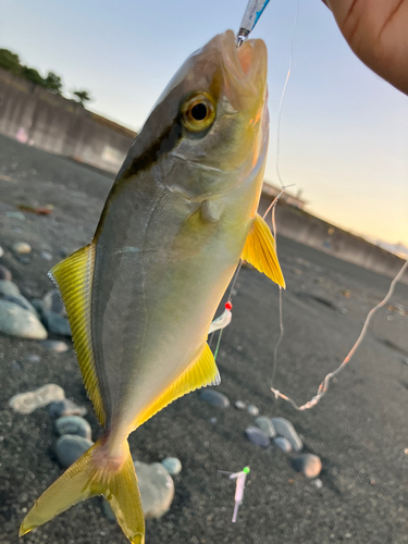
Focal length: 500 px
1. Sanity check: how long is the rounded rock @ (36, 398) really? Reply in plain English.
About 7.5 cm, I think.
2. Let me know the depth of the rounded rock @ (36, 398). Reply in plain English.
The depth is 67.4 cm.
